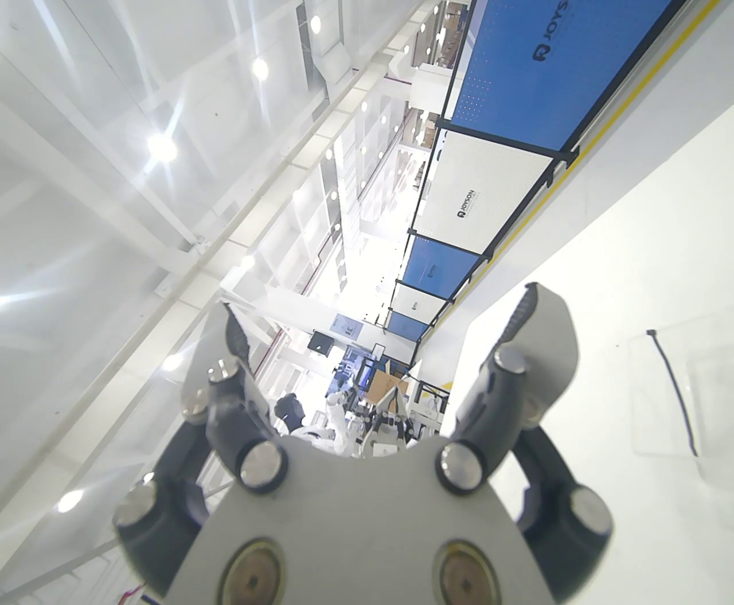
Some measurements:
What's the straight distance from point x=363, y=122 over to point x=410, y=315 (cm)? That's roughly 684.0 centimetres.
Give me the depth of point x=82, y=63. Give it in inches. It's about 113.3 inches away.
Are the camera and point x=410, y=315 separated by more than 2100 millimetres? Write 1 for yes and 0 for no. 1
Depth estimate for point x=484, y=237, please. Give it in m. About 3.030 metres from the camera.
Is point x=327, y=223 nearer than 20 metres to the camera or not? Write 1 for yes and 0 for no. 1
